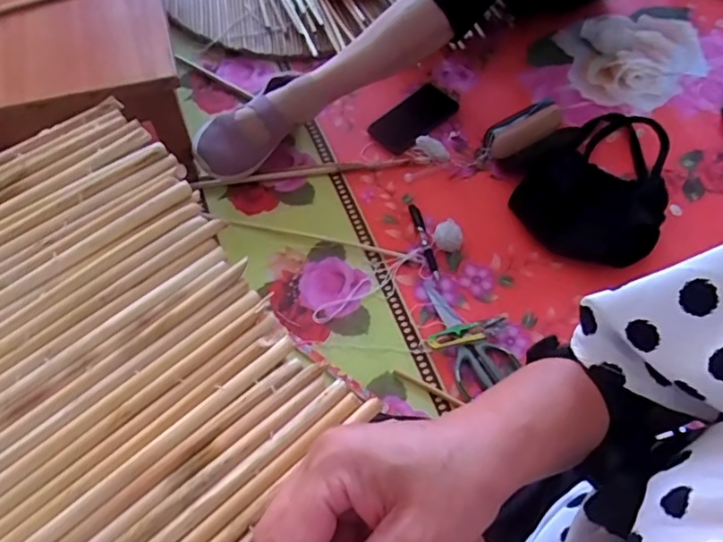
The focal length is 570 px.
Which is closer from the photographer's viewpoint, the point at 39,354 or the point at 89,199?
the point at 39,354

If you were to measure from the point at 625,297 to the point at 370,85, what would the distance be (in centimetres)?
77.1

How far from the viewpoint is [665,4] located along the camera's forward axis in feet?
3.71

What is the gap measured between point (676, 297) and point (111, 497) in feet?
0.96

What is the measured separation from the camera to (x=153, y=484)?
298 mm

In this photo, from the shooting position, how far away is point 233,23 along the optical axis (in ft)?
3.40

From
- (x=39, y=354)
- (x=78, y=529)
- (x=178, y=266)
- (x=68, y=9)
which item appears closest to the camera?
(x=78, y=529)

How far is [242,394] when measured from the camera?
12.73 inches

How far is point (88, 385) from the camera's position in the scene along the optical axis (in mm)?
315

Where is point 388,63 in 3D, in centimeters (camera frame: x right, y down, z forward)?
(4.5, -34.0, 93.0)

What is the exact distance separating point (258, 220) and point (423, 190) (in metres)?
0.26

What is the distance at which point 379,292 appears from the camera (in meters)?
0.83

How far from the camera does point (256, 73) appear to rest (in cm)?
99.6

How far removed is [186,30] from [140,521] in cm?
93.8

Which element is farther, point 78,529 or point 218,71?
point 218,71

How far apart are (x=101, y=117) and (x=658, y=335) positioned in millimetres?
370

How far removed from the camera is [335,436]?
0.24 meters

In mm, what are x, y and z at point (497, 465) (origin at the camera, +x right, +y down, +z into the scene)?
(58, 83, 243)

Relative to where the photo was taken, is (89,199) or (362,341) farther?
(362,341)

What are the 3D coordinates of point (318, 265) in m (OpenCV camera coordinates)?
(-0.064, -0.009, 0.851)

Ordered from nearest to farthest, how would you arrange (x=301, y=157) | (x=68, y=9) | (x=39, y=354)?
(x=39, y=354), (x=68, y=9), (x=301, y=157)

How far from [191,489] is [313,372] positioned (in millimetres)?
90

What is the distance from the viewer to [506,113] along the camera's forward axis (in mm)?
1032
